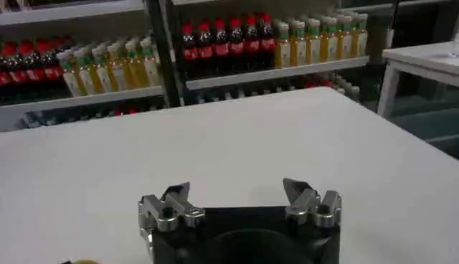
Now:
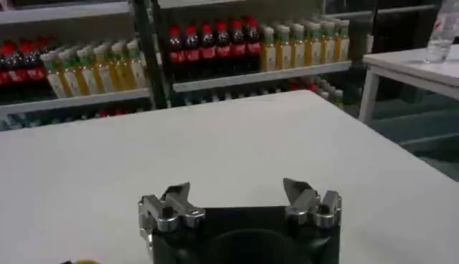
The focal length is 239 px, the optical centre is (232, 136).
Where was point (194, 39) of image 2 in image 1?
[207, 36]
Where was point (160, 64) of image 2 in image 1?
[173, 61]
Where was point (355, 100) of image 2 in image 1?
[373, 97]
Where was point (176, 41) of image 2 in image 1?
[189, 38]
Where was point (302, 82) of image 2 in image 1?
[316, 78]
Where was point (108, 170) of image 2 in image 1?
[126, 169]
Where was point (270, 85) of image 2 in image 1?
[284, 82]
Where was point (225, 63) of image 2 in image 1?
[238, 60]
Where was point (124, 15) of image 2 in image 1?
[138, 13]
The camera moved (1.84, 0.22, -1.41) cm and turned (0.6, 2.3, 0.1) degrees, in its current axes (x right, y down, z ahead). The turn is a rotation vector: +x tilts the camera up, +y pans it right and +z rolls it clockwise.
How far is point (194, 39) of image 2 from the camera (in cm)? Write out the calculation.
Match in image 1: (207, 36)
Lens distortion: small
With the camera's turn undone = (207, 36) rotated by (-0.6, -2.3, -0.1) degrees = (197, 38)
Shift in x = 197 - 194 = 3 px, too small to triangulate
Estimated depth ~ 107.2 cm
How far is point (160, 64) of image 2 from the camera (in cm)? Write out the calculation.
Match in image 1: (173, 61)
Lens distortion: small
With the camera's turn undone = (173, 61) rotated by (-0.6, -2.3, -0.1) degrees = (163, 63)
Shift in x = 163 - 160 = 3 px, too small to triangulate
Estimated depth ~ 98.7 cm
